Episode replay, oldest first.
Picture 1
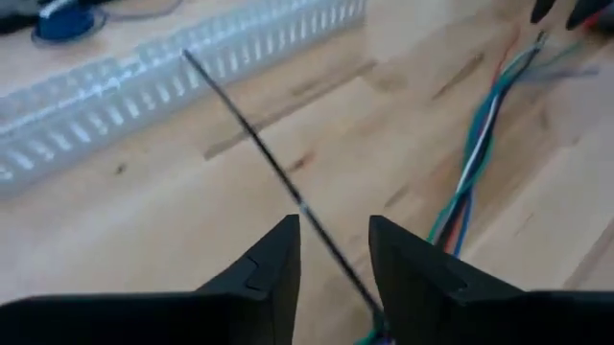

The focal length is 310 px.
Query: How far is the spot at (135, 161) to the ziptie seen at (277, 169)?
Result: approx. 4.7 inches
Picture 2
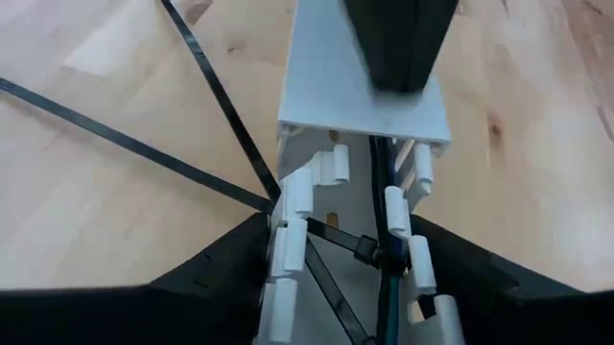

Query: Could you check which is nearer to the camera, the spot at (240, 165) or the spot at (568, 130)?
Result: the spot at (240, 165)
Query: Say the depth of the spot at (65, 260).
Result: approx. 4.3 inches
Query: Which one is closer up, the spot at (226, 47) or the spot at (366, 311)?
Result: the spot at (366, 311)
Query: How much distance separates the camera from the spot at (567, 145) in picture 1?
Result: approx. 9.6 inches
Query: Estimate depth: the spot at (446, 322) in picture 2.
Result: approx. 2.9 inches
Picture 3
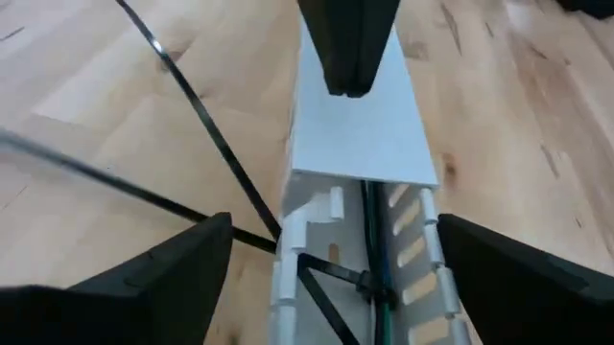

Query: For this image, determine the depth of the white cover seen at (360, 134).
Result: approx. 4.5 inches
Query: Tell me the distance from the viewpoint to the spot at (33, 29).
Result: approx. 7.9 inches
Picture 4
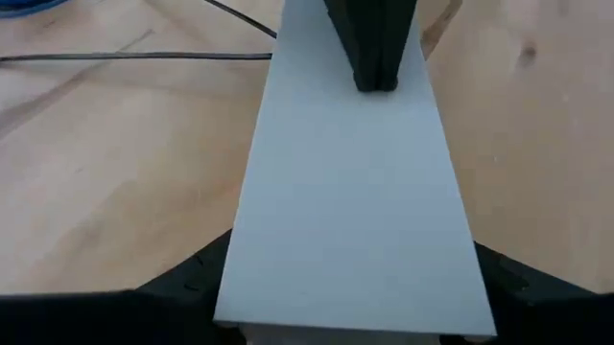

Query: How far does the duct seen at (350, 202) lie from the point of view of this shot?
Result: approx. 3.1 inches
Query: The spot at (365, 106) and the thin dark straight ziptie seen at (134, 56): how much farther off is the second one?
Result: approx. 3.3 inches
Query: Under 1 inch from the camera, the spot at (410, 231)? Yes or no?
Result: no
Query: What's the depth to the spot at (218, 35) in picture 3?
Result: approx. 9.1 inches
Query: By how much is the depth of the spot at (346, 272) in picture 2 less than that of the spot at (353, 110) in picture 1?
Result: 6.5 inches
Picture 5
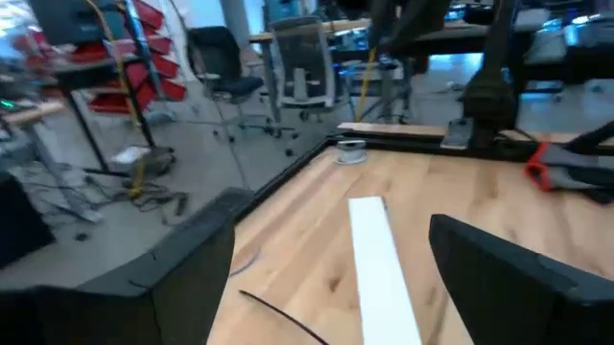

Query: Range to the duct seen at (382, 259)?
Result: approx. 15.0 inches
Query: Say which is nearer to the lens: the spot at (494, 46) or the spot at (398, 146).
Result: the spot at (494, 46)
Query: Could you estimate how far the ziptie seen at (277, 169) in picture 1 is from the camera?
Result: approx. 9.5 inches
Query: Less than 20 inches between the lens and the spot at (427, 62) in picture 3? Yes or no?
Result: yes
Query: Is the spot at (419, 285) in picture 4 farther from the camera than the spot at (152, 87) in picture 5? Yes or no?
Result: no
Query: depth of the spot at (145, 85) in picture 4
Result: approx. 6.6 inches
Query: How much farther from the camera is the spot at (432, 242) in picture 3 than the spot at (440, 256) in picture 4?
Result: 1.1 inches
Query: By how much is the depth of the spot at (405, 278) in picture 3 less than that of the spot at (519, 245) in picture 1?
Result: 3.5 inches
